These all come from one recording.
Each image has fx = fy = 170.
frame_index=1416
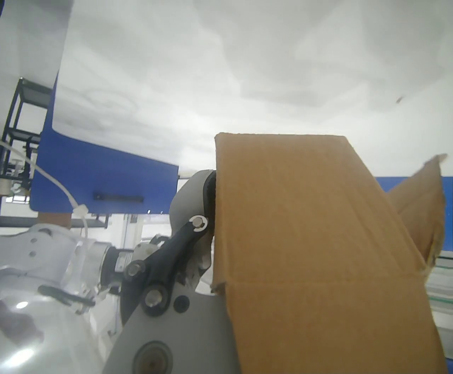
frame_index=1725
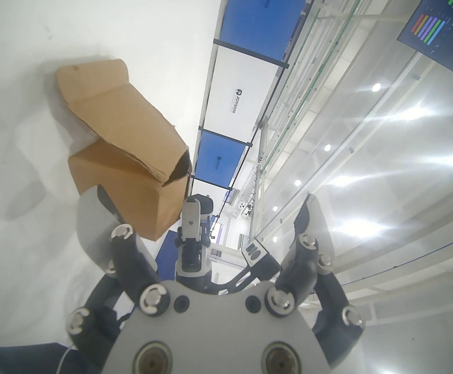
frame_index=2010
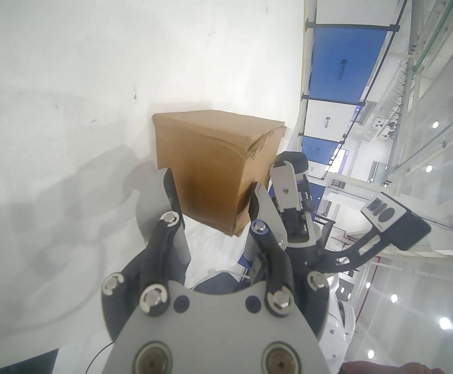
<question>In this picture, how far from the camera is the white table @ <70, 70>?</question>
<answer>3.1 inches</answer>
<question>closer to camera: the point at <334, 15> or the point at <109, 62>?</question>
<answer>the point at <109, 62></answer>
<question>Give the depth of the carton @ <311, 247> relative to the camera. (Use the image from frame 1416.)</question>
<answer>2.6 inches</answer>
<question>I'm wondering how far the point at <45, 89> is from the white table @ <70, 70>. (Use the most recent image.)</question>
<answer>0.6 inches</answer>
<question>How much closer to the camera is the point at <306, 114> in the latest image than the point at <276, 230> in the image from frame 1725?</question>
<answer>103.2 inches</answer>
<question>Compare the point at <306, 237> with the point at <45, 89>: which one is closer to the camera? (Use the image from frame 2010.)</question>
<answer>the point at <45, 89></answer>
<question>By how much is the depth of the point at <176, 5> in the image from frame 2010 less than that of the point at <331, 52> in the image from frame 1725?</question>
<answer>158.8 inches</answer>
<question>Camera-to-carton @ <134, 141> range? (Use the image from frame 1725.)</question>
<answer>5.2 inches</answer>
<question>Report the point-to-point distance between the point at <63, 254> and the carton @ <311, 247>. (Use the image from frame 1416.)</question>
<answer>12.2 inches</answer>
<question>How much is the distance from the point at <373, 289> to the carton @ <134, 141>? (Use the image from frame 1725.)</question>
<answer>264.9 inches</answer>
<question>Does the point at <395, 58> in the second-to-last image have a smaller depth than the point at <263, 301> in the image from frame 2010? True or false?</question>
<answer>false</answer>
